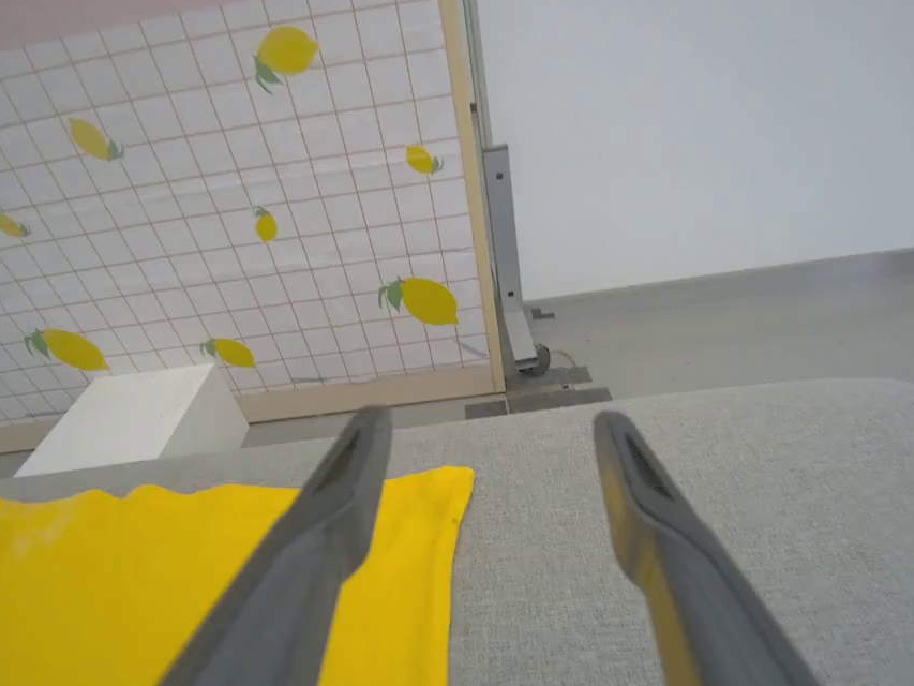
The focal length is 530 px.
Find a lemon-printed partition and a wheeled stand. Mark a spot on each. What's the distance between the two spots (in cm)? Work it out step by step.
Lemon-printed partition: at (139, 204), depth ≈ 72.1 cm
Wheeled stand: at (507, 258), depth ≈ 97.3 cm
Offset in the image plane ≈ 52.7 cm
Depth offset = 97.3 − 72.1 = 25.2 cm
Distance = √(offset in the image plane² + depth offset²) = √(52.7² + 25.2²) = 58.4 cm
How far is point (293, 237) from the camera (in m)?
0.762
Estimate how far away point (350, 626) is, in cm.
24.4
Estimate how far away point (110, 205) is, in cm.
72.0
